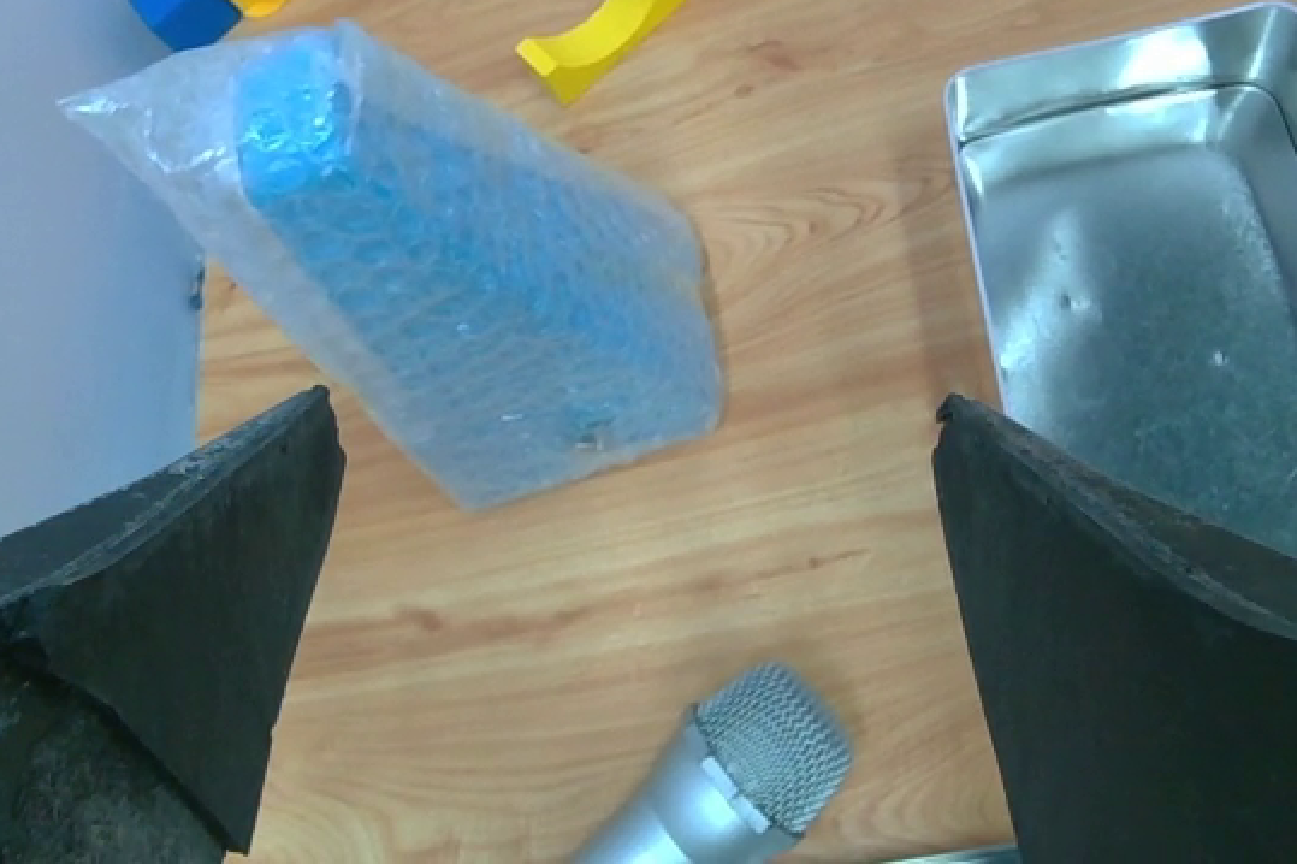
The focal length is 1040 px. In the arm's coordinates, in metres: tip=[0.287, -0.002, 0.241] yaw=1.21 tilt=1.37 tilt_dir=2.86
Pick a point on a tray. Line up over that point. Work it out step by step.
Tray: at (1211, 345)
Where the gripper would land: (871, 643)
Error right in the image ≈ 0.121 m
Error up in the image ≈ 0.088 m
Image right, in the arm's axes = (cos(yaw), sin(yaw)) = (cos(1.21), sin(1.21)) = (0.353, 0.936)
Image up, in the arm's axes = (-sin(yaw), cos(yaw)) = (-0.936, 0.353)
Move = error right × image right + error up × image up = 0.121 × (0.353, 0.936) + 0.088 × (-0.936, 0.353) = (-0.040, 0.144) m
Goal = tip + move = (0.287, -0.002) + (-0.040, 0.144) = (0.247, 0.142) m
Length of the move = √((-0.040)² + 0.144²) = 0.149 m
Lined up already (within 0.02 m)? 0.149 ≥ 0.02, so no
